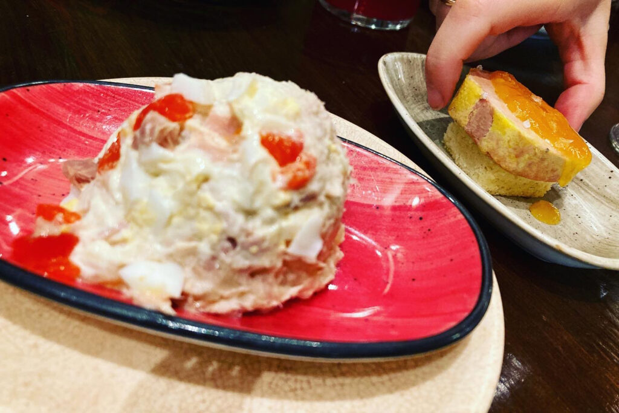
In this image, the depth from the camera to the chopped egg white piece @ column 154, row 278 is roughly 6.2 in.
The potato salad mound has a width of 3.5 in.
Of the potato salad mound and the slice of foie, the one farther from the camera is the slice of foie.
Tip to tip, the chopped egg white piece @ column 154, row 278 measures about 0.7 in.
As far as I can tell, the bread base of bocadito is 10.1 in from the camera.
